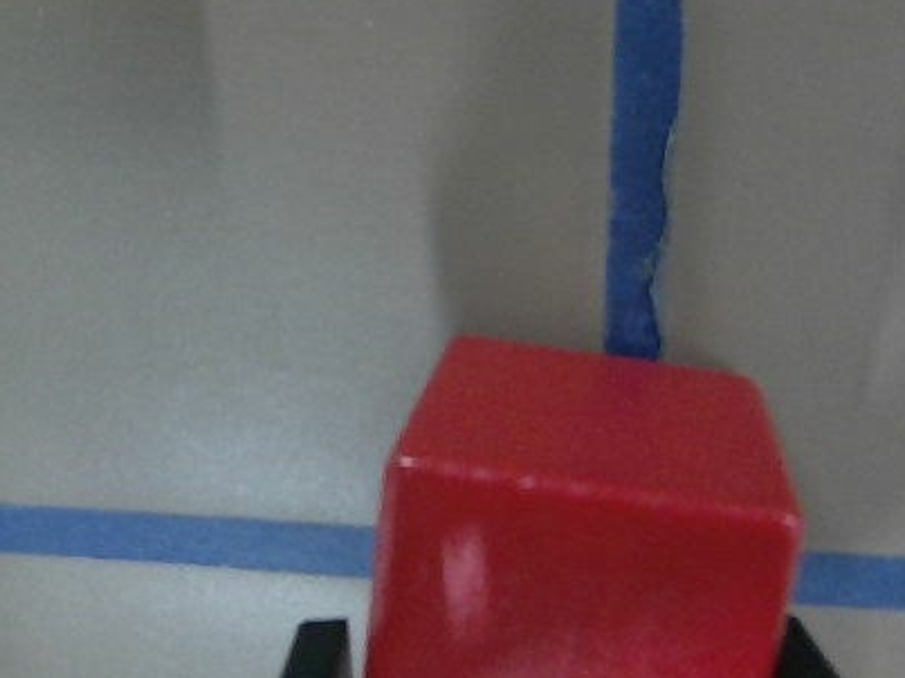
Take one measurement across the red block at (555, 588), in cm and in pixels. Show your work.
Real size ≈ 4.8 cm
Endpoints: (378, 563), (783, 621)
Apparent size = √((783 − 378)² + (621 − 563)²) = 409 px
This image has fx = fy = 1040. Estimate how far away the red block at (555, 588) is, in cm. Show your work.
Depth = focal length × real size ÷ apparent size = 1040 × 4.8 ÷ 409 = 12.2 cm
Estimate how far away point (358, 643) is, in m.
0.187
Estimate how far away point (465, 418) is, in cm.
13.5
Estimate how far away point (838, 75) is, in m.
0.153
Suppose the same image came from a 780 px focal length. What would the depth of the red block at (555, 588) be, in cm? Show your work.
Depth = focal length × real size ÷ apparent size = 780 × 4.8 ÷ 409 = 9.2 cm
